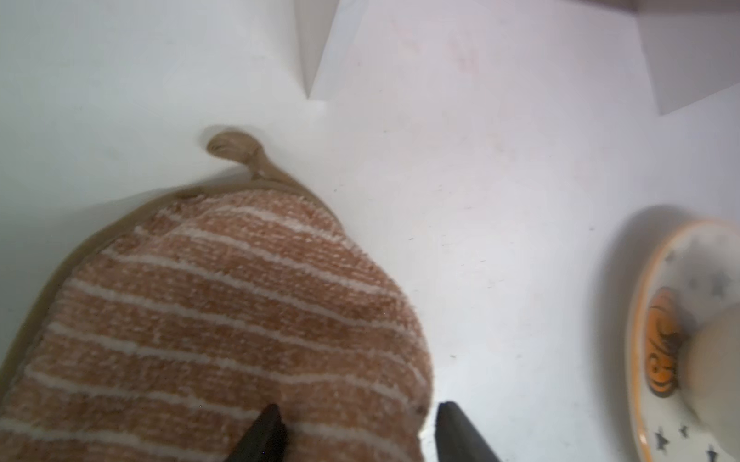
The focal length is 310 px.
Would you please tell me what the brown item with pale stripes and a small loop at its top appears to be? It appears to be a striped cloth item, such as a pot holder or oven mitt.
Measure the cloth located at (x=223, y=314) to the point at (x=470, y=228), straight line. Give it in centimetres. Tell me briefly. Somewhere around 14.3 cm.
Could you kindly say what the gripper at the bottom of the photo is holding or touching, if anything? The gripper's dark fingertips are at the brown striped cloth and seem to be touching it, though it isn't clear whether they are gripping it.
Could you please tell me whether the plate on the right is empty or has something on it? The plate has a pale, whitish object on it.
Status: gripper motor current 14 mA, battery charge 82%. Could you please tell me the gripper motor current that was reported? The reported gripper motor current is 14 mA.
